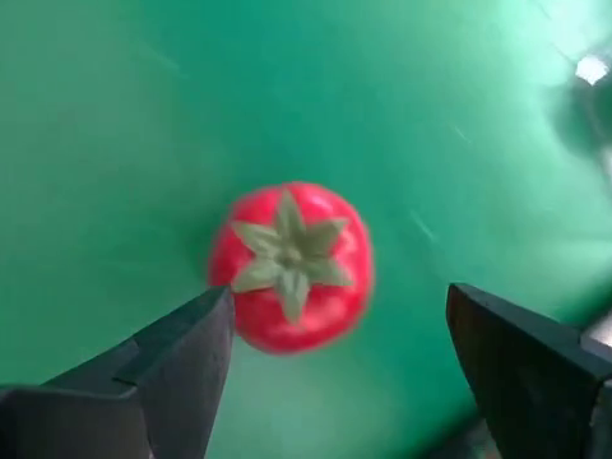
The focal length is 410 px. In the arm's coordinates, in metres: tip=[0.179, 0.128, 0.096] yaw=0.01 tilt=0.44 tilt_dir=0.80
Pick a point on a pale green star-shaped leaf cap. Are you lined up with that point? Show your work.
Pale green star-shaped leaf cap: at (292, 265)
Spot straight below the gripper: (316, 279)
Error right in the image ≈ -0.007 m
Error up in the image ≈ 0.004 m
Image right, in the arm's axes = (cos(yaw), sin(yaw)) = (cos(0.01), sin(0.01)) = (1.000, 0.010)
Image up, in the arm's axes = (-sin(yaw), cos(yaw)) = (-0.010, 1.000)
Move = error right × image right + error up × image up = -0.007 × (1.000, 0.010) + 0.004 × (-0.010, 1.000) = (-0.007, 0.004) m
Goal = tip + move = (0.179, 0.128) + (-0.007, 0.004) = (0.172, 0.132) m
Length of the move = √((-0.007)² + 0.004²) = 0.008 m
Lined up (within 0.02 m)? 0.008 < 0.02, so yes
